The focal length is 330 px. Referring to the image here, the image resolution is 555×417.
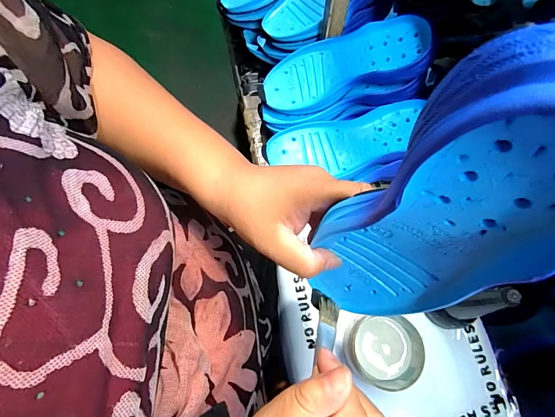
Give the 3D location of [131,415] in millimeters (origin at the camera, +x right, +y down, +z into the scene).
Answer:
(-75, 106, 181)

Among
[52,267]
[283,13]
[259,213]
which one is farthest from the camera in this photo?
[283,13]

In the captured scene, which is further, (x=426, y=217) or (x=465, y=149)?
(x=426, y=217)

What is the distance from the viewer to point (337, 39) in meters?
0.45

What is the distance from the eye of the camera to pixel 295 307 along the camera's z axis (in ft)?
1.46

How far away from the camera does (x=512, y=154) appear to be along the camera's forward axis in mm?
113

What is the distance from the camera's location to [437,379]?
418mm

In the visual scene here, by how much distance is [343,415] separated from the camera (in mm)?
182

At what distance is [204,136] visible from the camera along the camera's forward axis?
0.939 feet

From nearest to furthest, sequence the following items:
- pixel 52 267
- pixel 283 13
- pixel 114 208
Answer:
pixel 52 267, pixel 114 208, pixel 283 13

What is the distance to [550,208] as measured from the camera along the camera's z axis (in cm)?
12.3

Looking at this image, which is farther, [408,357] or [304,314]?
[304,314]

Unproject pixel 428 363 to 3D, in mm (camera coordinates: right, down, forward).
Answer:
(192, 194, 423)

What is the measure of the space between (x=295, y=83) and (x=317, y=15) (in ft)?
0.38

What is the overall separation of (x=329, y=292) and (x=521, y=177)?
18.2cm

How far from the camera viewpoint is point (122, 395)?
18.0 cm

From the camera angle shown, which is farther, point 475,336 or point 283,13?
point 283,13

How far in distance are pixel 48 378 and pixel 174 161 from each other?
0.527ft

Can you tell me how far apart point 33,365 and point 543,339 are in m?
0.60

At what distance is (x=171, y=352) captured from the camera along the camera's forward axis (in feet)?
0.82

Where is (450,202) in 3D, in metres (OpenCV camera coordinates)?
(0.078, -0.003, 0.146)

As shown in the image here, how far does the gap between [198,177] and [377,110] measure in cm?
28.3

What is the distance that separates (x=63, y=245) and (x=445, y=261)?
0.20 metres
